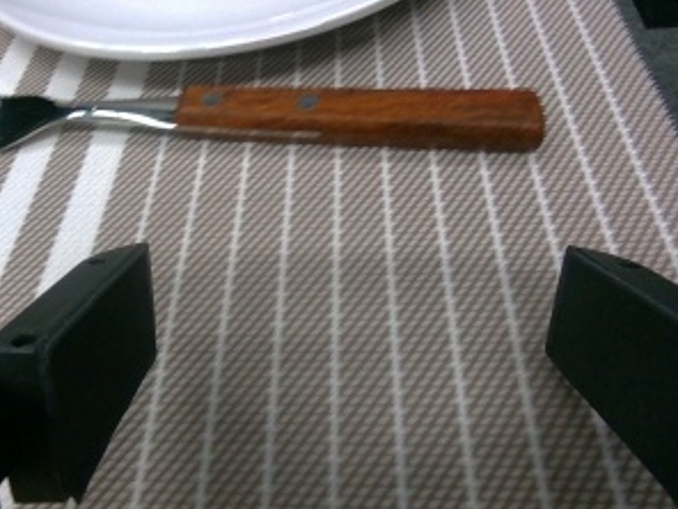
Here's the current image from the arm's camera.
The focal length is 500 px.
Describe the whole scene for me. Your two black gripper fingers reach in from the left and right, with nothing held between them. Ahead of them, a metal utensil with a reddish-brown wooden handle lies sideways, its head running out of view on the left. Behind it is the edge of a white plate, and everything sits on a striped woven mat.
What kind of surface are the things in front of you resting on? They are resting on a woven, brownish-grey cloth or mat with white stripes.
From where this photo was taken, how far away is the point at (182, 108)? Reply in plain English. Around 139 mm.
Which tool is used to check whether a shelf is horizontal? A spirit level
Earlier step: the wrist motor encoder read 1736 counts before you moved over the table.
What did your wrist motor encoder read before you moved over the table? 1736 counts
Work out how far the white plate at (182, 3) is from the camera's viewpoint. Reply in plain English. Maybe 173 mm.
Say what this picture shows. A utensil with a wooden handle lies near a white plate on a striped mat, with two dark gripper fingers in the foreground.
